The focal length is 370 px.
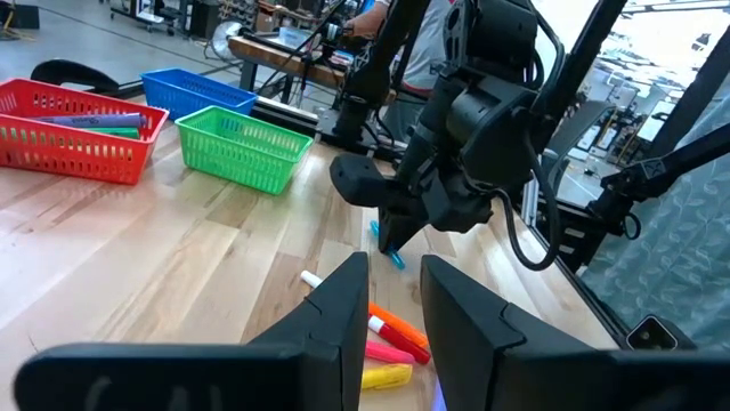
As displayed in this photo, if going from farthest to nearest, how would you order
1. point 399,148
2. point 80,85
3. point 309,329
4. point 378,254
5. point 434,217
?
point 399,148 > point 80,85 > point 378,254 > point 434,217 > point 309,329

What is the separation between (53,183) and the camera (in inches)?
13.94

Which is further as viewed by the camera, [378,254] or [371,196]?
[378,254]

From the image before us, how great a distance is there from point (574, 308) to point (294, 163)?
15.68 inches

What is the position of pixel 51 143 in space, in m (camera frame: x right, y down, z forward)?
(-0.301, -0.064, 0.348)

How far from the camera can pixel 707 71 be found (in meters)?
0.903

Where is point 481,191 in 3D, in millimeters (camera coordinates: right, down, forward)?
(106, -18, 342)

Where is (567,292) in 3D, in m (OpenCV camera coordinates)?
(0.272, 0.112, 0.500)

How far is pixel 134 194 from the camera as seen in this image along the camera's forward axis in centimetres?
38.0

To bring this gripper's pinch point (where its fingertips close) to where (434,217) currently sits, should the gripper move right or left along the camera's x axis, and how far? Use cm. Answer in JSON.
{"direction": "right", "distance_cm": 5.2}

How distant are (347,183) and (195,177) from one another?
0.702 ft

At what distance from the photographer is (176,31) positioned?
3956 millimetres

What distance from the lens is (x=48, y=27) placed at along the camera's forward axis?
2.950 metres

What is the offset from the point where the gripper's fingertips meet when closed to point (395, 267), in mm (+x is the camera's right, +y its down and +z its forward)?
(21, 46, 310)

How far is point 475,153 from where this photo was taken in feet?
0.912

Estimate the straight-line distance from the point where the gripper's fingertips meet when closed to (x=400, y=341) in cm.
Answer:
22.3

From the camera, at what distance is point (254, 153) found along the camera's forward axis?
0.448 m

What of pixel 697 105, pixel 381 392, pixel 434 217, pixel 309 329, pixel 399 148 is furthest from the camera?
pixel 697 105

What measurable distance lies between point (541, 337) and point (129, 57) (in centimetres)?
368.8

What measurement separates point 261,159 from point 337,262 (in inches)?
6.41

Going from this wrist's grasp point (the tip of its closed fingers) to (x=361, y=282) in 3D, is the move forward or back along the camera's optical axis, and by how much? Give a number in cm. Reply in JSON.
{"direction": "back", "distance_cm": 2.6}

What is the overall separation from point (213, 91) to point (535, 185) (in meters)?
0.626

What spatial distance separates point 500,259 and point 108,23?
474.5cm

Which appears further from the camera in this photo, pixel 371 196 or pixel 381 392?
pixel 371 196

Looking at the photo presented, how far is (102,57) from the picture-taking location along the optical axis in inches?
107.00

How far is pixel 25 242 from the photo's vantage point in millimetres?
284

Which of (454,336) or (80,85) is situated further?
(80,85)
